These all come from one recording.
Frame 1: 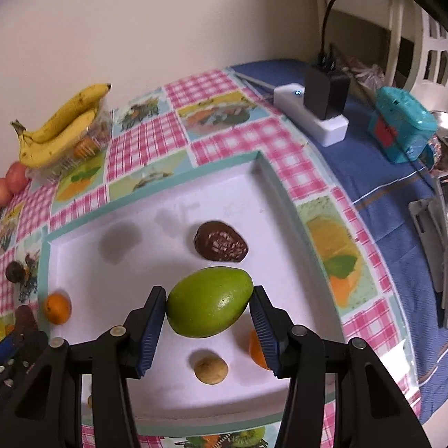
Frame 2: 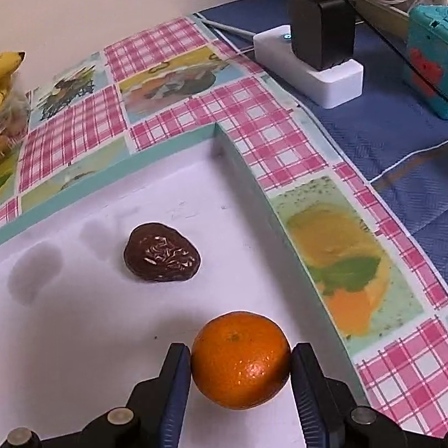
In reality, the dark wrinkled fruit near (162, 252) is 4.5 cm wide.
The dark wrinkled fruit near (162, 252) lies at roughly 18.5 cm from the camera.
